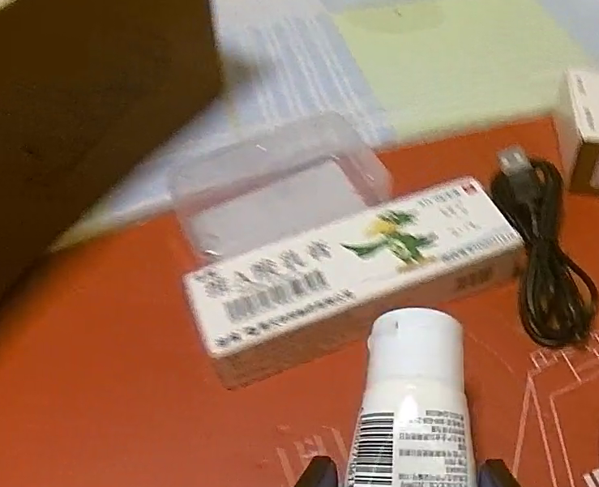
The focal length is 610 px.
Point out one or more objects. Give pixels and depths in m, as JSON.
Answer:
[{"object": "white tube", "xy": [406, 451], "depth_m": 0.138}]

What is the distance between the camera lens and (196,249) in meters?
0.266

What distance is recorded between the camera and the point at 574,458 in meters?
0.190

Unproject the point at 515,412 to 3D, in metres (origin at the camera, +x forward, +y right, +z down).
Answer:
(0.204, 0.078, 0.061)

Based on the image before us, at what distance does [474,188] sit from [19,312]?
20.7 centimetres

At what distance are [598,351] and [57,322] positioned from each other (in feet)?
0.748

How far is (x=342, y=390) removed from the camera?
217 mm

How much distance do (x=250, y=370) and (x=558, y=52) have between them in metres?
0.278

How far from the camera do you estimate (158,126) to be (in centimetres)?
30.1

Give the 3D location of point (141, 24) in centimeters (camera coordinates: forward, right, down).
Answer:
(25.6, -7.4, -9.9)

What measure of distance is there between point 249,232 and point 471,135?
0.412 feet

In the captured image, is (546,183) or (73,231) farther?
(73,231)

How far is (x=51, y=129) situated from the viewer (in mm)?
242

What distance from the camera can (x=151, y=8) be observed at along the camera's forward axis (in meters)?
0.256

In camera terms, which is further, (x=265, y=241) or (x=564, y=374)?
(x=265, y=241)

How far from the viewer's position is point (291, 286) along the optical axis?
8.61 inches

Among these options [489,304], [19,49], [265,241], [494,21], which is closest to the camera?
[19,49]

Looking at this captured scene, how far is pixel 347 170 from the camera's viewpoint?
0.939 ft
